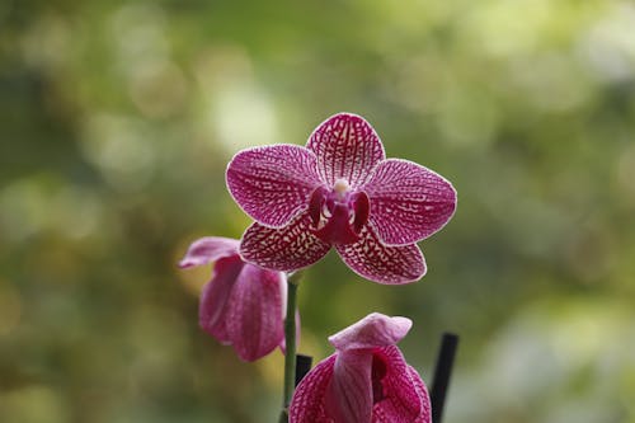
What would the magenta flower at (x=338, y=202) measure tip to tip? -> 73 mm
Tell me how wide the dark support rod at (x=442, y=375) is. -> 6 mm
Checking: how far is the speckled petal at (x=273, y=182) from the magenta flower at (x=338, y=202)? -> 23 mm
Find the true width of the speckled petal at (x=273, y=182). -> 27 mm
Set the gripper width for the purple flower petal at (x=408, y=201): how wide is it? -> 27 mm
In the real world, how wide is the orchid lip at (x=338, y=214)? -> 19 mm
